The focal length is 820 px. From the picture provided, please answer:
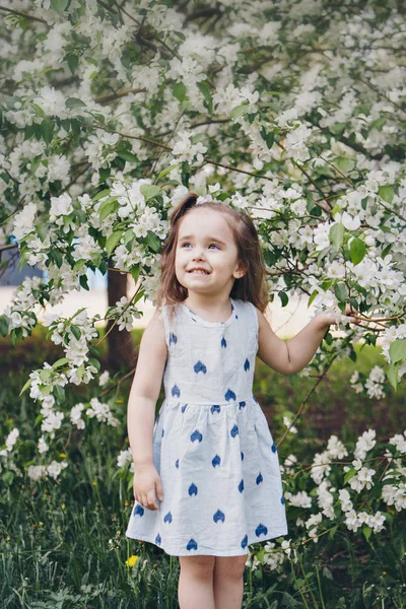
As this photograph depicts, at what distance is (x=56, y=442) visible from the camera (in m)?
3.53

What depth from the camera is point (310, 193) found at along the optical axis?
291 cm

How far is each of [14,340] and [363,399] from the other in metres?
3.69

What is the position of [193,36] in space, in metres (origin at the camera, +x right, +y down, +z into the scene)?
(-0.04, -1.15, 3.49)

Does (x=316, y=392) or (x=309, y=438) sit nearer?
(x=309, y=438)

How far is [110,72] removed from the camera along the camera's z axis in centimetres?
391

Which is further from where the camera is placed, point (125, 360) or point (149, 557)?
point (125, 360)

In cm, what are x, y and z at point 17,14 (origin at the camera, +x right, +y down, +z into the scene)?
(-70, -109, 307)

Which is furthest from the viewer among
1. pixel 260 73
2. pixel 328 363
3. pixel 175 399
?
pixel 260 73

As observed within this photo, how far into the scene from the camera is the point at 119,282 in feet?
17.4

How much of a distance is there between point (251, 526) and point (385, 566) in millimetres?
887

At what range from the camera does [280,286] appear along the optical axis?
2979 millimetres

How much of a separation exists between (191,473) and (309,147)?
127 cm

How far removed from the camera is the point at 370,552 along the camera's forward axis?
3123mm

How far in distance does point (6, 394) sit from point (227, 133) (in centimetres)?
245

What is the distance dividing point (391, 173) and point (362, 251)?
0.95 meters

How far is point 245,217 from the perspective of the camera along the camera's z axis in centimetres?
236

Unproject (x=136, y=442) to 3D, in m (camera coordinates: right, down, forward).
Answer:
(-0.18, 0.37, 2.20)

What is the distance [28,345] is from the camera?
8688 millimetres

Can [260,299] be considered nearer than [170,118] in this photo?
Yes

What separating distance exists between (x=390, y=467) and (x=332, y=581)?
567mm

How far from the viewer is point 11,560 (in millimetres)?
2793

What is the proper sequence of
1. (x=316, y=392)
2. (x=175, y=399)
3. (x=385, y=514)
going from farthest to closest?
(x=316, y=392)
(x=385, y=514)
(x=175, y=399)
